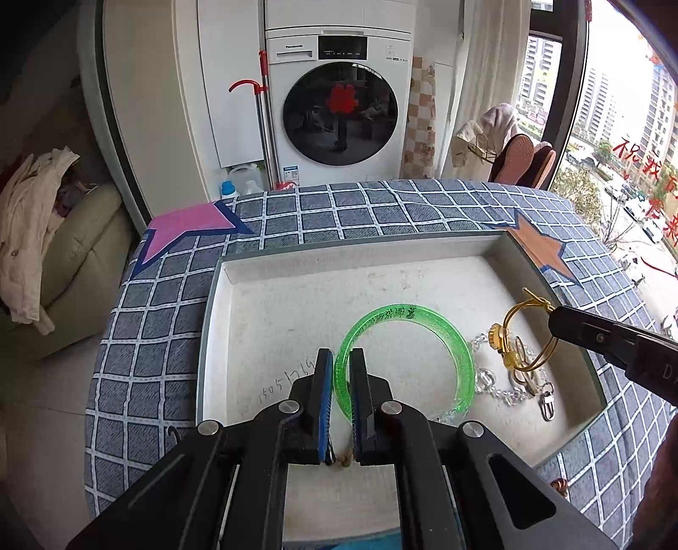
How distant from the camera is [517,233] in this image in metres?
0.294

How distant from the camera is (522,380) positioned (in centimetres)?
16.4

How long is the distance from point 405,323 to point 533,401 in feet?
0.429

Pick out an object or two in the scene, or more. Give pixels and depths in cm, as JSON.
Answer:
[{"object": "pink star", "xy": [185, 220], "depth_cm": 30.6}, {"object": "white tray", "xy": [296, 305], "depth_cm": 21.6}]

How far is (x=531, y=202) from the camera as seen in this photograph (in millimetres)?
356

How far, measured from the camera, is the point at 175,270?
24.9 cm

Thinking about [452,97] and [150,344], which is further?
[452,97]

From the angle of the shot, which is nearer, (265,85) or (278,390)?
(278,390)

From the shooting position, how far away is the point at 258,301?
0.218 meters

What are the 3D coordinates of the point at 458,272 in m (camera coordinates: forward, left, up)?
(0.241, -0.116, 0.017)

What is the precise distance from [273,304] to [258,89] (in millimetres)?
806

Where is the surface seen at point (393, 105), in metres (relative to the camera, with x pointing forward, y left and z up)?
(0.925, -0.224, 0.805)

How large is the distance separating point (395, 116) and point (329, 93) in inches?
12.60

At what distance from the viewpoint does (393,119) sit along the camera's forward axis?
0.978 metres

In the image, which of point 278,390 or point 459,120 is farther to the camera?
point 459,120

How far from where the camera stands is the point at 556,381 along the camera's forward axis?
0.162m

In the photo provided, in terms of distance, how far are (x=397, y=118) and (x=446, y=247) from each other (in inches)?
41.09

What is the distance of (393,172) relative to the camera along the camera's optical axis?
1.210 meters
